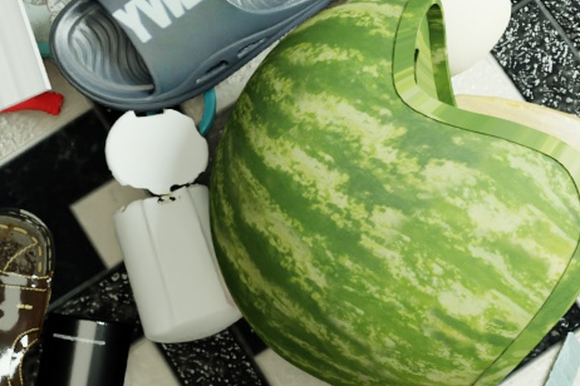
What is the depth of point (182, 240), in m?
0.778
